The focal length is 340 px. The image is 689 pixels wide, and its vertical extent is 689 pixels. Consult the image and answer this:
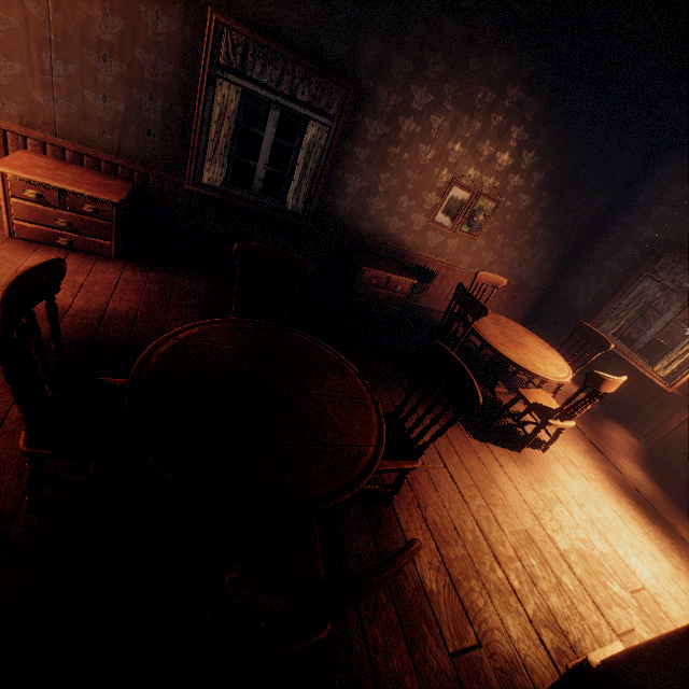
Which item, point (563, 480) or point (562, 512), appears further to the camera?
point (563, 480)

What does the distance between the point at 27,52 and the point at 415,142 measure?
4022mm

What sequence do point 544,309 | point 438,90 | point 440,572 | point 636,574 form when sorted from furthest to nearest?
point 544,309, point 438,90, point 636,574, point 440,572

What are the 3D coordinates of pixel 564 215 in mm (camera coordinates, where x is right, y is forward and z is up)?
(3767, 5895, 2201)

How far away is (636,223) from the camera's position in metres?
5.74

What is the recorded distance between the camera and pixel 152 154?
3820 mm

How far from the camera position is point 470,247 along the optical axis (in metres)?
5.77

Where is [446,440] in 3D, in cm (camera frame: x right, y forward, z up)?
(103, 349, -98)

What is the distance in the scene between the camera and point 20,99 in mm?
3281

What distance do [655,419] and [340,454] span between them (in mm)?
5773

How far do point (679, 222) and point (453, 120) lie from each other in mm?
3910

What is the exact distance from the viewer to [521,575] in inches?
102

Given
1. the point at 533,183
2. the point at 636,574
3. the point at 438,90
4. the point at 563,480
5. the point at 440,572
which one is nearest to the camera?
the point at 440,572

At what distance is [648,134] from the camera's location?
534cm

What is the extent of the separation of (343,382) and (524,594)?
2.02m

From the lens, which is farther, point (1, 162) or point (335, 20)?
point (335, 20)

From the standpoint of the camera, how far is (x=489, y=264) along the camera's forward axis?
6113 millimetres

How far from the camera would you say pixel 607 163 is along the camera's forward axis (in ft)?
17.9

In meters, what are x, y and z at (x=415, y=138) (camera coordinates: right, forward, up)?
(0.91, 4.46, 2.67)

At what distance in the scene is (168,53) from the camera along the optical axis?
336 cm

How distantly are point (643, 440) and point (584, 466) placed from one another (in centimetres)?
205

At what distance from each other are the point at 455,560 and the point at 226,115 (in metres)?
4.71

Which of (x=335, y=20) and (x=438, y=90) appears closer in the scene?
(x=335, y=20)
